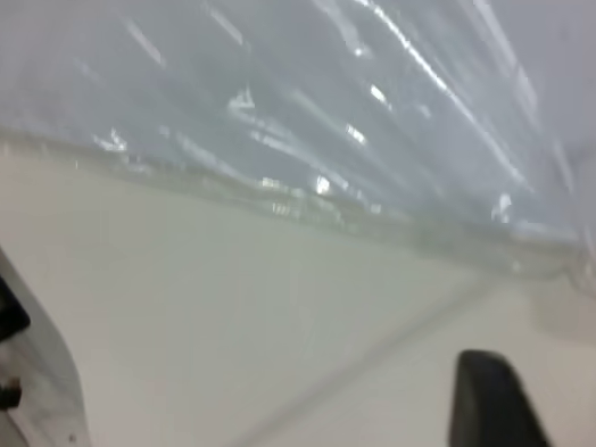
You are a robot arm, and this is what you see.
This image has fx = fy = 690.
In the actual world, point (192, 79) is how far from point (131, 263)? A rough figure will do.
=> Just about 7 centimetres.
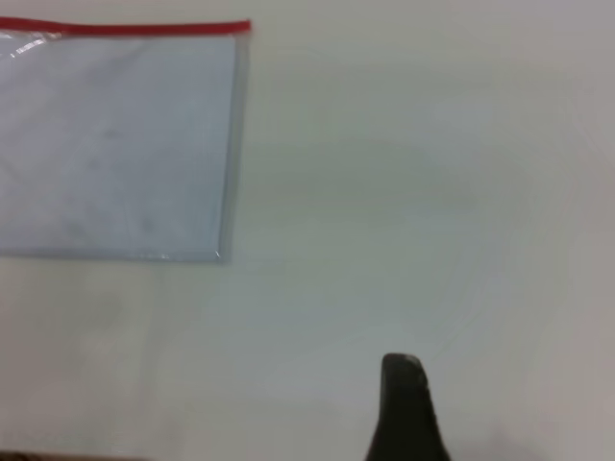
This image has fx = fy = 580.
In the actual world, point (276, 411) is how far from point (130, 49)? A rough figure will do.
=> Just about 37 centimetres.
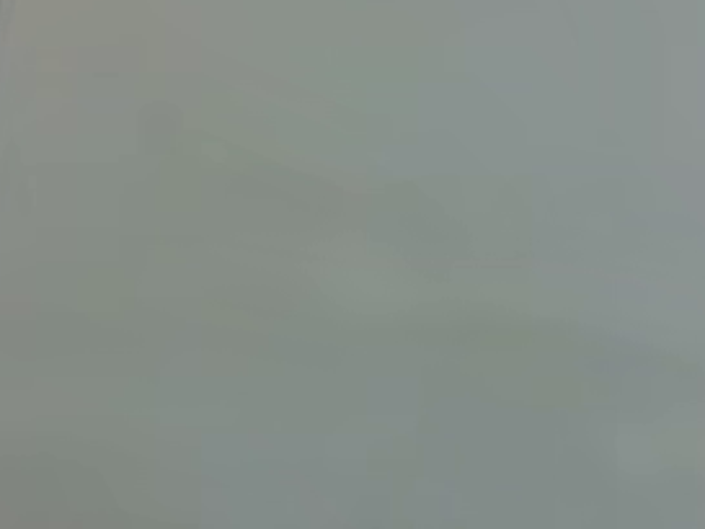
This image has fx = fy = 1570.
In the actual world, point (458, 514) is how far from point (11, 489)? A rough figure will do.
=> Just about 15 centimetres.
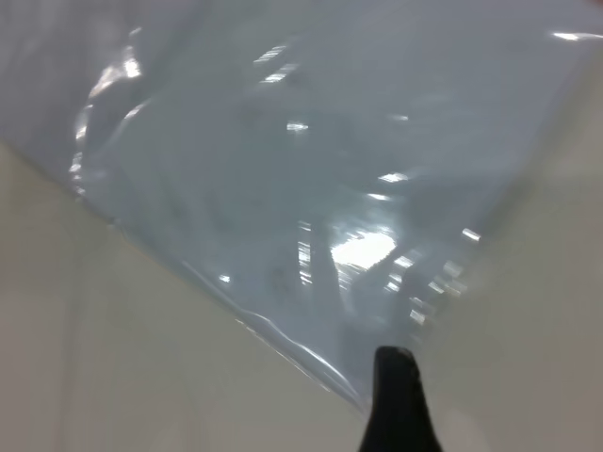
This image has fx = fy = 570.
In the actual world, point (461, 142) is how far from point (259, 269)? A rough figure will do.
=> Just about 12 centimetres.
